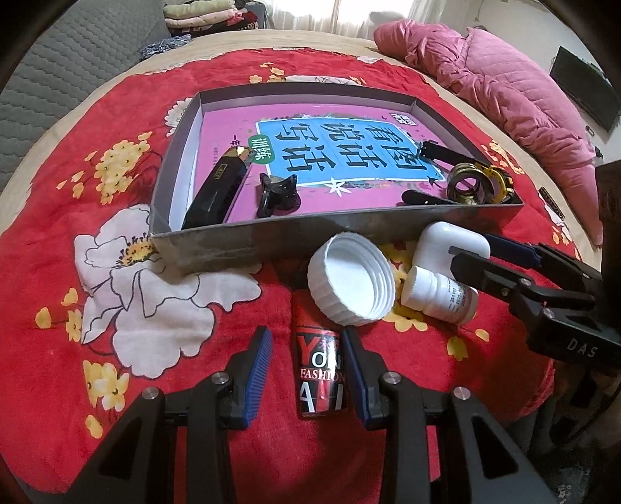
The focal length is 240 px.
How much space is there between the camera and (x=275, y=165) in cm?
17.2

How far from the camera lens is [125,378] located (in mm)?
87

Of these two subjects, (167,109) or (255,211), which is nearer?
(255,211)

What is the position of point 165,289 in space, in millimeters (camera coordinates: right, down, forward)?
(-73, 9, 107)

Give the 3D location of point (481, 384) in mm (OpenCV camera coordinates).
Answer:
(109, 71, 108)

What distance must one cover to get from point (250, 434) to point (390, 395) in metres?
0.066

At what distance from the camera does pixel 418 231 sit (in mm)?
148

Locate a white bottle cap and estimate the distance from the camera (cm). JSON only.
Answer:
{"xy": [351, 277], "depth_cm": 12.9}

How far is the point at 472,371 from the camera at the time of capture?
0.113 meters

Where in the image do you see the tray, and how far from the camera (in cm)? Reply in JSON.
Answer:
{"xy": [271, 236], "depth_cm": 11.7}

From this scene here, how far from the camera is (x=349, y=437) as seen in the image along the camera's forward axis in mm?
93

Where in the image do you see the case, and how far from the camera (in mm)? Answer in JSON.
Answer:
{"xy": [445, 244], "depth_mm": 131}

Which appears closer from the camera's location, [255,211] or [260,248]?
[260,248]

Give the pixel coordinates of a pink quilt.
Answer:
(504,90)

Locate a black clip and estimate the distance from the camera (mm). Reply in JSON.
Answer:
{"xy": [278, 194], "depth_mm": 138}

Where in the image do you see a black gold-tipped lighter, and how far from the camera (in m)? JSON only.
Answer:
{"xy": [217, 194], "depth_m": 0.123}

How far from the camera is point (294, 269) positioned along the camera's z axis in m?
0.137

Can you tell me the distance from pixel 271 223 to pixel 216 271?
4.2cm

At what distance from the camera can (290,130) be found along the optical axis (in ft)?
0.665

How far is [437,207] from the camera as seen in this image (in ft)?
0.410

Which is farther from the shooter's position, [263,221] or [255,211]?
[255,211]

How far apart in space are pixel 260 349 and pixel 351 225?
0.254 ft

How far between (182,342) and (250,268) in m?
0.055
